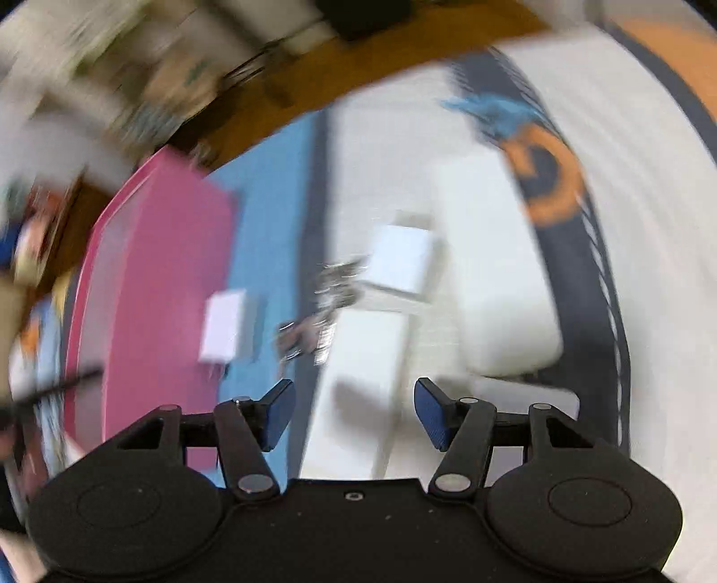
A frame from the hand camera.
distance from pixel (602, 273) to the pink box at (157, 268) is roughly 0.316 meters
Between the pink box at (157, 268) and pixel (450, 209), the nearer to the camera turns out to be pixel (450, 209).
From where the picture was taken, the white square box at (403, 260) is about 0.198 meters away.
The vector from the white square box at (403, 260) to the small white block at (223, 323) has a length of 0.152 meters.
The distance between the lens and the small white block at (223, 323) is 0.257 meters.
